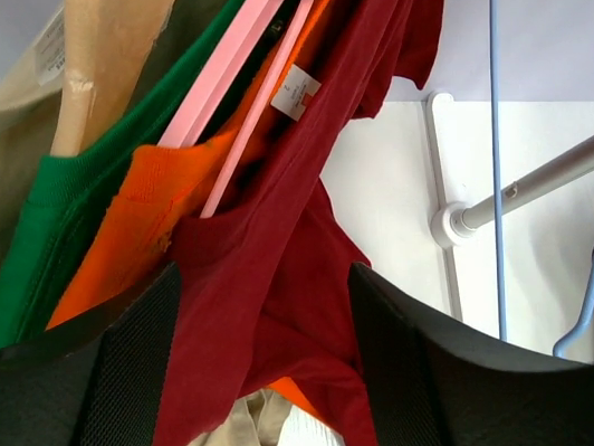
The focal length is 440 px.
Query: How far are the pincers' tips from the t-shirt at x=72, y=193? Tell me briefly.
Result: That's about 0.075 m.
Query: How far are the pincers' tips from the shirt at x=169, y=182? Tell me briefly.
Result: That's about 0.044 m.
